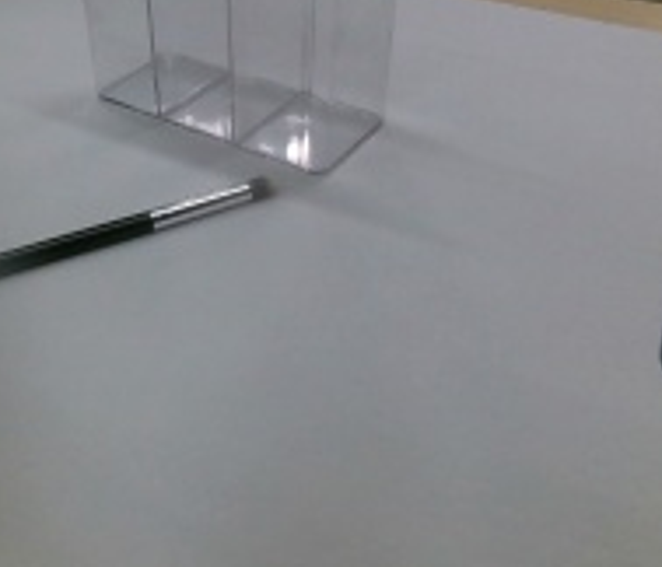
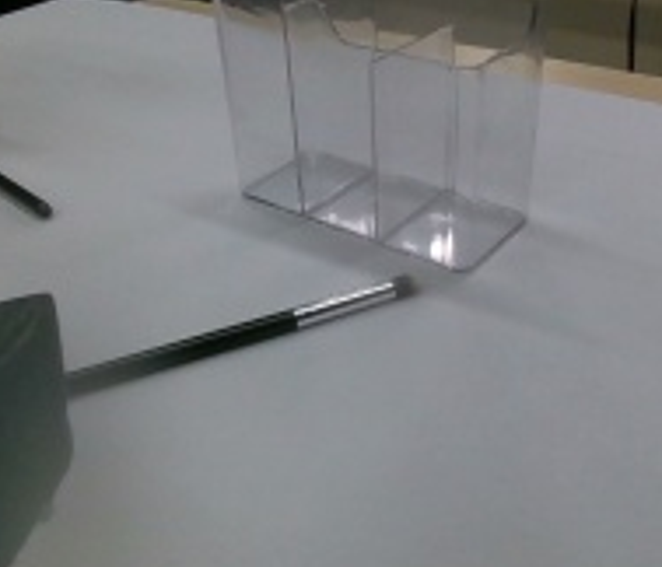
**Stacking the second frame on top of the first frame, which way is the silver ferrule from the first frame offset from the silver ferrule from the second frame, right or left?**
left

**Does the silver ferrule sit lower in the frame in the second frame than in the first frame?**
yes

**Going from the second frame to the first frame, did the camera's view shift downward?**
yes

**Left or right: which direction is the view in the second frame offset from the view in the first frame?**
left

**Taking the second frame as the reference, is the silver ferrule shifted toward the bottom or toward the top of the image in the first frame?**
toward the top

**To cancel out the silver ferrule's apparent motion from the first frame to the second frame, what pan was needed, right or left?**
right

